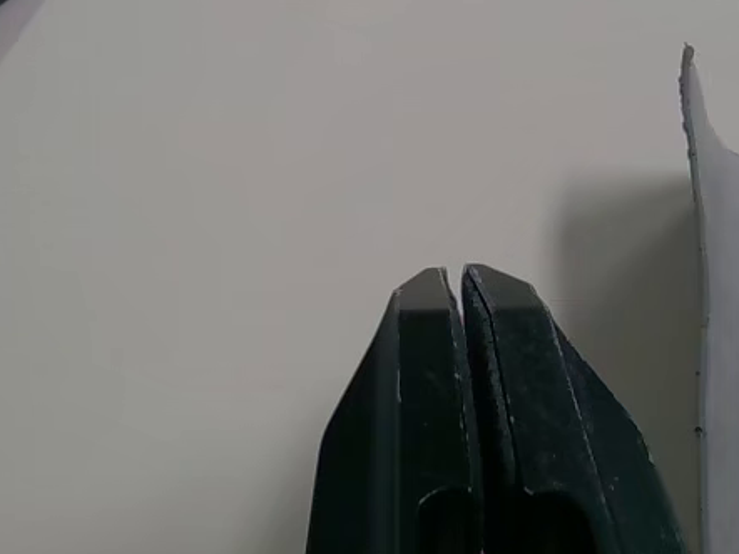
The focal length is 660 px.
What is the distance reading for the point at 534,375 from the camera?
0.224 ft

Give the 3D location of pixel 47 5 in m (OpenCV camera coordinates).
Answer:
(-0.187, -0.157, 0.375)

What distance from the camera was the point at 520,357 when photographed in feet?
0.231

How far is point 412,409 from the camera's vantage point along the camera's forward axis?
0.066 metres

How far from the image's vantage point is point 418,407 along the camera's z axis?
0.066 metres

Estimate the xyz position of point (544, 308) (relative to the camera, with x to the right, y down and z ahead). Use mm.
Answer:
(21, 4, 78)

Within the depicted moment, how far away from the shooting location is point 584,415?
66 mm

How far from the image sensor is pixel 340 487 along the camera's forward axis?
0.062 metres

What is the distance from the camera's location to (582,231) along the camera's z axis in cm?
17.5

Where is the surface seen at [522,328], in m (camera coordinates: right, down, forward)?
(0.017, 0.006, 0.074)

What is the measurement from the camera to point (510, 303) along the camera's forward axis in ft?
0.259

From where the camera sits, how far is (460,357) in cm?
7.2
